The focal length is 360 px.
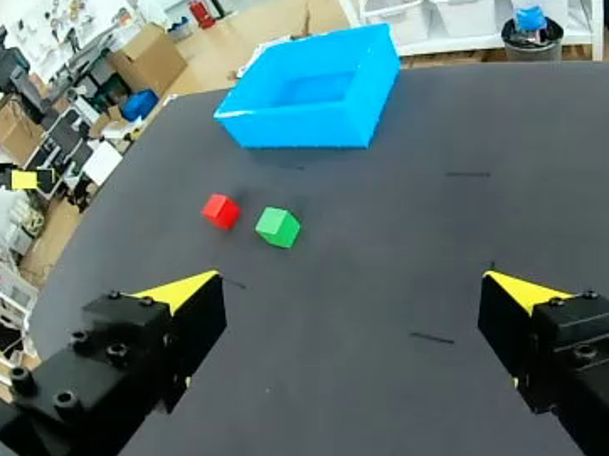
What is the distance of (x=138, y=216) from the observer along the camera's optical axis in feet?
1.907

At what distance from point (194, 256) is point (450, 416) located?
349mm

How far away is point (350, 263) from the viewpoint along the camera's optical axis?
33.3cm

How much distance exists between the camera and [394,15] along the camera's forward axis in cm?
133.9

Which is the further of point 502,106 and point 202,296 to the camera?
point 502,106

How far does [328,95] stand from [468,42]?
1181 mm

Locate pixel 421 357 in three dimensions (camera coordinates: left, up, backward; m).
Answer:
(-0.085, -0.104, -0.254)

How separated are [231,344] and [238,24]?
3800 millimetres

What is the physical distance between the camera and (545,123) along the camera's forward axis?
0.289 metres

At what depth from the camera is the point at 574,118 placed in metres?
0.272

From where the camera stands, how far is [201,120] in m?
0.663

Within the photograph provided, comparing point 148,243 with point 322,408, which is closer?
point 322,408

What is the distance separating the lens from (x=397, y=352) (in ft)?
0.873

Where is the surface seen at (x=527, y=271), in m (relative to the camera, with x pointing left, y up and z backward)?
(-0.170, -0.042, -0.240)

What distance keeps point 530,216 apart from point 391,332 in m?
0.153

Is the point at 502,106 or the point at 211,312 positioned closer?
the point at 211,312

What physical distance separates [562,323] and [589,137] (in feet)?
0.993

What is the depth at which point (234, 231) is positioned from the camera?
43.8 cm

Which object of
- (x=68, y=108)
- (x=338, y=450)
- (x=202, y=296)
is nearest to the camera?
(x=202, y=296)

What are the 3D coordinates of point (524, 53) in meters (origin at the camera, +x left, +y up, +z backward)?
(-0.788, 0.613, -0.992)

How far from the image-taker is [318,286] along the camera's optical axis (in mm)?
337

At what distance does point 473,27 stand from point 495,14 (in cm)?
12.4

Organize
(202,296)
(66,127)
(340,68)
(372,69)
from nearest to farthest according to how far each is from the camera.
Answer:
(202,296) → (372,69) → (340,68) → (66,127)
